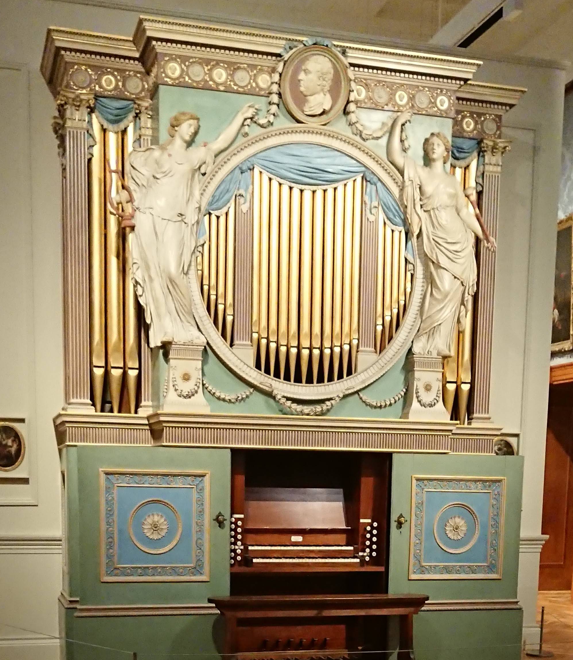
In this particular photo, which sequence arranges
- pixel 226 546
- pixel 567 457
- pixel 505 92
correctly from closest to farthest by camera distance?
pixel 226 546 → pixel 505 92 → pixel 567 457

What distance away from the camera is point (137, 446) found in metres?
5.92

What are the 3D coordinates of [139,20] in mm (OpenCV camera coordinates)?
(-988, -2070, 5977)

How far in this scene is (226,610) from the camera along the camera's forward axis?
18.7 ft

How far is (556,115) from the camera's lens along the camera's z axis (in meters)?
7.86

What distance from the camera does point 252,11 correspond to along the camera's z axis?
9.78m

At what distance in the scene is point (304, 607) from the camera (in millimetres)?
5818

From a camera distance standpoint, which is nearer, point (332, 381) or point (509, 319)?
point (332, 381)

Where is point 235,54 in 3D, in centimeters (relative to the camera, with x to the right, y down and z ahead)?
(-35, -191, 618)

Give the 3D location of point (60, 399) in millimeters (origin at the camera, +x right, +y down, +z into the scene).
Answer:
(-1719, 530, 6663)

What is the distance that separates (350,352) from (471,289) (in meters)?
1.07

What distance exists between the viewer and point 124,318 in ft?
20.8

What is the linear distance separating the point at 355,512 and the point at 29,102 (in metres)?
3.93

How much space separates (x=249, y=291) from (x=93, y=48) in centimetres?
202

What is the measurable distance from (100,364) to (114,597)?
1606 millimetres

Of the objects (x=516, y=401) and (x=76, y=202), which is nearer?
(x=76, y=202)

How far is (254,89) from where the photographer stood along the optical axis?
6270mm

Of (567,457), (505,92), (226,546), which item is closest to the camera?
(226,546)

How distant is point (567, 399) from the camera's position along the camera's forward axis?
1173 centimetres

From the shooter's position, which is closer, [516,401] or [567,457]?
[516,401]

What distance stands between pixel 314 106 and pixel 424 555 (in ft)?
10.9

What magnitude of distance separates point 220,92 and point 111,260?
140cm

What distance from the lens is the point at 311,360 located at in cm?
633
